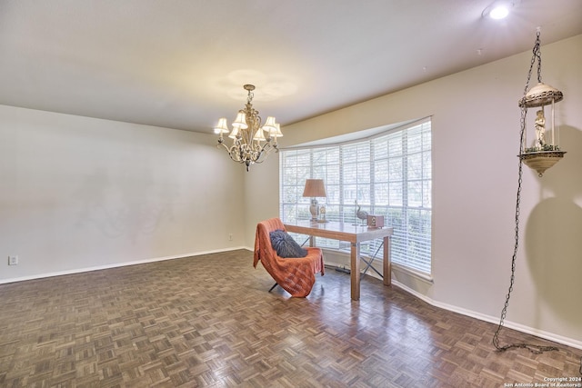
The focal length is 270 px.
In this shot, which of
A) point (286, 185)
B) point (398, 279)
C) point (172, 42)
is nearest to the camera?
point (172, 42)

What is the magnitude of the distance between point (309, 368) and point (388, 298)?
5.44 ft

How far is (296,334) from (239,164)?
441 centimetres

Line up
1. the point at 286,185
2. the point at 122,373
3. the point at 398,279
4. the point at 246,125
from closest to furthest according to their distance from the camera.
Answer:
the point at 122,373 → the point at 246,125 → the point at 398,279 → the point at 286,185

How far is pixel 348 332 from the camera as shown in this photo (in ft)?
8.08

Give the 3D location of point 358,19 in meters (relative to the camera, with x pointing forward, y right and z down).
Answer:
(1.99, 0.50, -1.29)

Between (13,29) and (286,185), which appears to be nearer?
(13,29)

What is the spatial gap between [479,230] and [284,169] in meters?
3.44

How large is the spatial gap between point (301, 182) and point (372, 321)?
296 centimetres

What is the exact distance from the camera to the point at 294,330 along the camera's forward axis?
250 centimetres

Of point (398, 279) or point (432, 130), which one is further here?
point (398, 279)

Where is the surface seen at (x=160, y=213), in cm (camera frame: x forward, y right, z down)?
(519, -251, 37)

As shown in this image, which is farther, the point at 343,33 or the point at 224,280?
the point at 224,280

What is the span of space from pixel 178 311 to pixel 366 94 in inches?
135

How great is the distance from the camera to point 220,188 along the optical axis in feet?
19.5

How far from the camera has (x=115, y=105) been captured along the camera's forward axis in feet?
12.9

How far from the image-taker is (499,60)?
256 centimetres

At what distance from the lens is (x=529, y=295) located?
95.0 inches

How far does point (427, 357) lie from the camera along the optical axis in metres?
2.07

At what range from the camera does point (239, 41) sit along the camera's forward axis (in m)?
2.27

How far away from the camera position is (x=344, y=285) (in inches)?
147

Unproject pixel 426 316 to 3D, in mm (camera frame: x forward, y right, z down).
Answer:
(2754, 1380, 1255)

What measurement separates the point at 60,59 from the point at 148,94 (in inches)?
38.1
